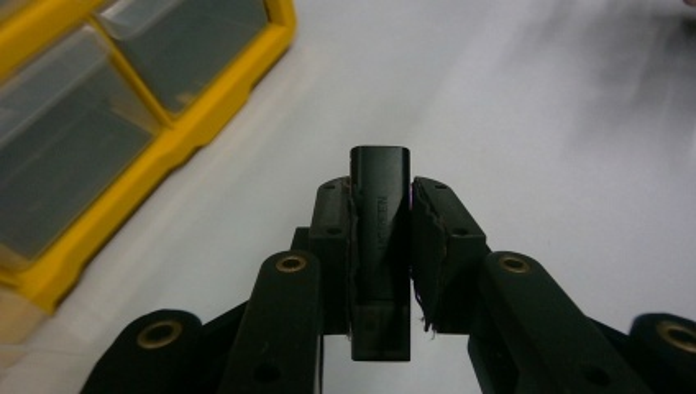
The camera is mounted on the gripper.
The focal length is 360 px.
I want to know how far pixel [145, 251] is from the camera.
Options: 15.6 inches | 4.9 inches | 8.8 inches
8.8 inches
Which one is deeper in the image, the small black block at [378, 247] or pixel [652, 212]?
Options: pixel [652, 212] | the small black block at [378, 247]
pixel [652, 212]
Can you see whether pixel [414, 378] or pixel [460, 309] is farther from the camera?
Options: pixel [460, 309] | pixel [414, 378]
pixel [414, 378]
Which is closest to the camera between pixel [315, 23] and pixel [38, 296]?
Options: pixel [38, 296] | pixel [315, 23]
pixel [38, 296]
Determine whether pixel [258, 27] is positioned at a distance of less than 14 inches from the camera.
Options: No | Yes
Yes
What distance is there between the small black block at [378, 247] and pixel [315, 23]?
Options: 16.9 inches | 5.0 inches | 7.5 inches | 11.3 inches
11.3 inches
